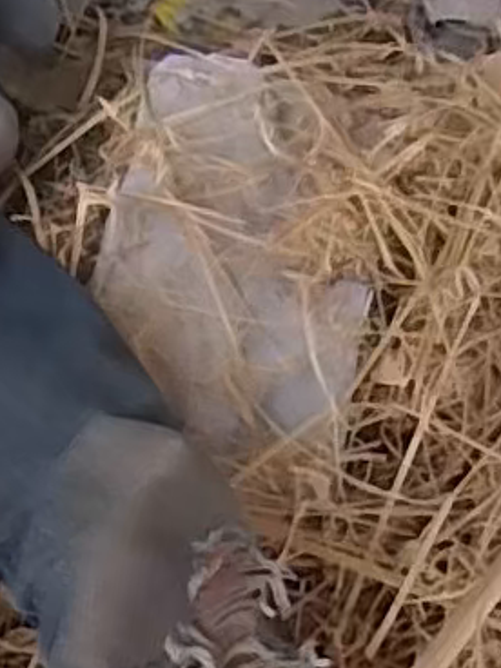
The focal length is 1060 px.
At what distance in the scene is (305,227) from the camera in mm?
780

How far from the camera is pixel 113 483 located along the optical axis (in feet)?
1.727

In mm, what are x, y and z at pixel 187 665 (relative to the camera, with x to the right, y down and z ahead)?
(-27, 144, 448)

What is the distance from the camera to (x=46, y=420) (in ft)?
2.005

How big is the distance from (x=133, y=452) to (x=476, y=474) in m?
0.296

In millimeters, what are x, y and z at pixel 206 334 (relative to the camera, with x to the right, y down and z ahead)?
(-31, 1, 747)

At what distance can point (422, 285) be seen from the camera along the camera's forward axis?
2.456ft

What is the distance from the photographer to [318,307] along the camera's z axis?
751 mm

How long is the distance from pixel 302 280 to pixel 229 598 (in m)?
0.315

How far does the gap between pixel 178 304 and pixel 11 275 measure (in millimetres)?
115

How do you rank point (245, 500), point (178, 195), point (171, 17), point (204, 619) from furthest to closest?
point (171, 17) > point (178, 195) > point (245, 500) > point (204, 619)

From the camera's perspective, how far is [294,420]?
29.15 inches

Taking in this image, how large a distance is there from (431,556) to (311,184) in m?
0.285

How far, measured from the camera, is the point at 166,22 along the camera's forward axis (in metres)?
1.025

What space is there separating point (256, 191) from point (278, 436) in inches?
7.32

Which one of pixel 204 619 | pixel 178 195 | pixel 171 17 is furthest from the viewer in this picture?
pixel 171 17

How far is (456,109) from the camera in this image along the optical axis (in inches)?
33.05

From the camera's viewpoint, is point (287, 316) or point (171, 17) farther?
point (171, 17)

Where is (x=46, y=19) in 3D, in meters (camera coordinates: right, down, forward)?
(-0.154, -0.235, 0.823)

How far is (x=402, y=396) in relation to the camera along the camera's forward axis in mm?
749

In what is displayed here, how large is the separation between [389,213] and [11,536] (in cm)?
36.5

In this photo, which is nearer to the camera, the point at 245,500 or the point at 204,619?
the point at 204,619

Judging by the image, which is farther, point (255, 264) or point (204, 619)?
point (255, 264)
